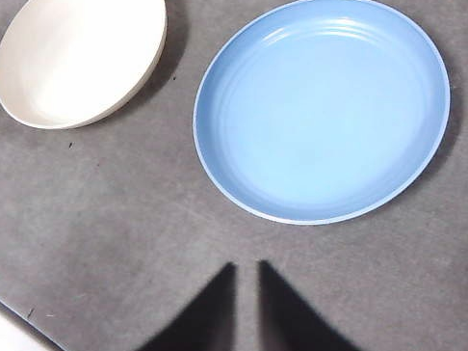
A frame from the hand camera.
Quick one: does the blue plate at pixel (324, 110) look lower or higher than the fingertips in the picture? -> Higher.
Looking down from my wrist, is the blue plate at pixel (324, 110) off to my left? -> No.
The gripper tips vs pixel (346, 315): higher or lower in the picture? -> Higher.
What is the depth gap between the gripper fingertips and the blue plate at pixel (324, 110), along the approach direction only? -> Approximately 24.8 cm.
